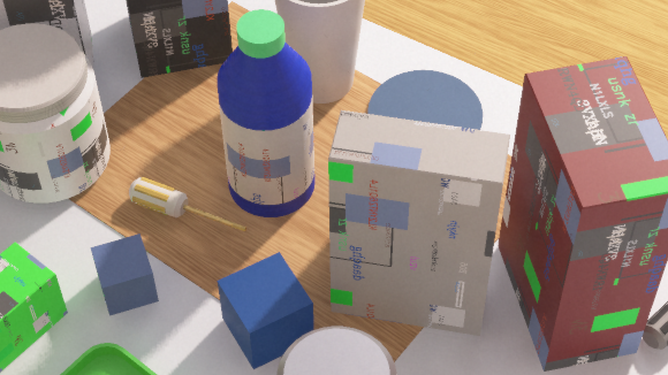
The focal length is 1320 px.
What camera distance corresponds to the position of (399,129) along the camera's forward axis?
767mm

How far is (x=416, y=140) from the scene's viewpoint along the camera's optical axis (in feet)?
2.498

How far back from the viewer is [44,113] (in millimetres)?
869

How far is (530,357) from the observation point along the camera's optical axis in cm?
86.5

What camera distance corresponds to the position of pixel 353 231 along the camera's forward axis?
80.7 centimetres

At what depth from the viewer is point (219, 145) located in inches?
38.34

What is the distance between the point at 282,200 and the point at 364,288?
10.3cm

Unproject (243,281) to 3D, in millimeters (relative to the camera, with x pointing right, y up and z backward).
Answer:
(-58, -60, -847)

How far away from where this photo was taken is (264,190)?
908 mm

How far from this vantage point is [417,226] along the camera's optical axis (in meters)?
0.789

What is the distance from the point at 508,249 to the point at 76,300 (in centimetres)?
29.3

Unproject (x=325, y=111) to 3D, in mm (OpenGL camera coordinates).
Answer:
(-6, 58, -993)

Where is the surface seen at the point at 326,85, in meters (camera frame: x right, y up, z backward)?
(-0.006, 0.076, -0.979)

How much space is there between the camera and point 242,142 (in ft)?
2.863
